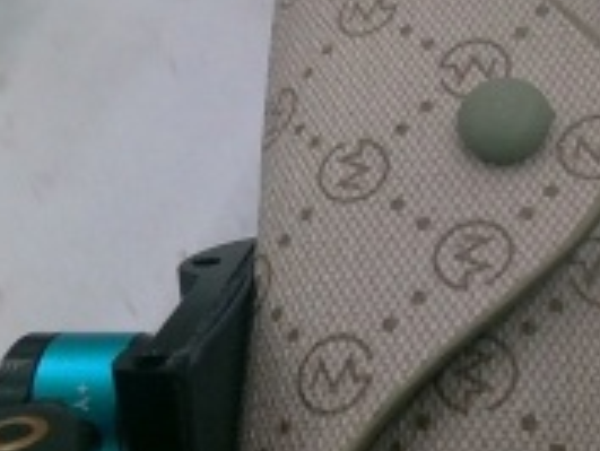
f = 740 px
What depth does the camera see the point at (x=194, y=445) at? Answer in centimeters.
7.0 centimetres
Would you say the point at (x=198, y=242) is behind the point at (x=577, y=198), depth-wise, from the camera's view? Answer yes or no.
yes
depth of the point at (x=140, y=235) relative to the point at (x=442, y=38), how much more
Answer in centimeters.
10.4 centimetres
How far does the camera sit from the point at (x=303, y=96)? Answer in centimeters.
8.4 centimetres
